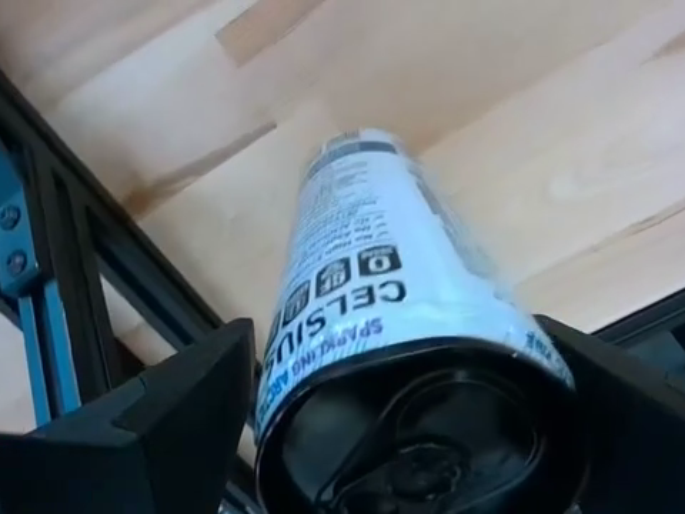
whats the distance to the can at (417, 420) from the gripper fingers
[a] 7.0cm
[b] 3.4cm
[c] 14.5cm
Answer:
[b] 3.4cm
